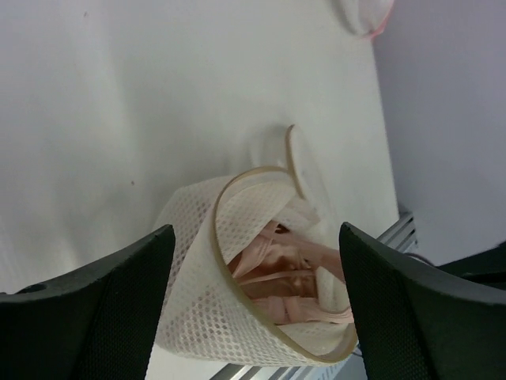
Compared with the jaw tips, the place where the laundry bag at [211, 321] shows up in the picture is lower.
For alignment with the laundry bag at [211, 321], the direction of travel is left.
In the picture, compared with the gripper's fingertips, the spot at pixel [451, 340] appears lower.
